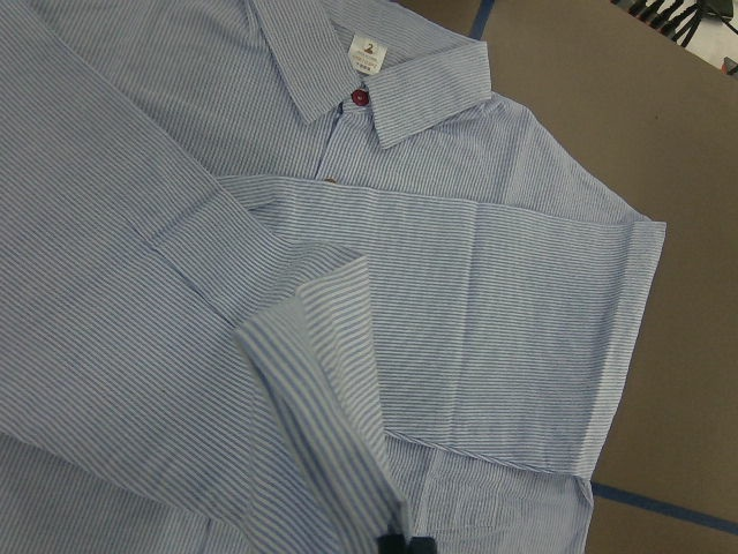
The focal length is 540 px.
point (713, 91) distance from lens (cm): 49.5
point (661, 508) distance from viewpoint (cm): 43.9
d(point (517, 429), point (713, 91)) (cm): 36.7
